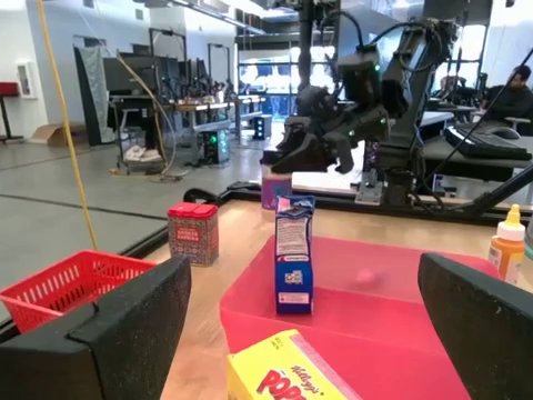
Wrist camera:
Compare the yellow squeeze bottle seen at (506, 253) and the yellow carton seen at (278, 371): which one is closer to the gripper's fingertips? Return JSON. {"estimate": "yellow carton"}
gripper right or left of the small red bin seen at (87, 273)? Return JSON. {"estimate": "right"}
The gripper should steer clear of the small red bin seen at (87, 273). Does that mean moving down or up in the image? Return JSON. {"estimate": "up"}
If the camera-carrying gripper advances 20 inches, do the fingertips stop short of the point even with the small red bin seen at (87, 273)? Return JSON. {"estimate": false}
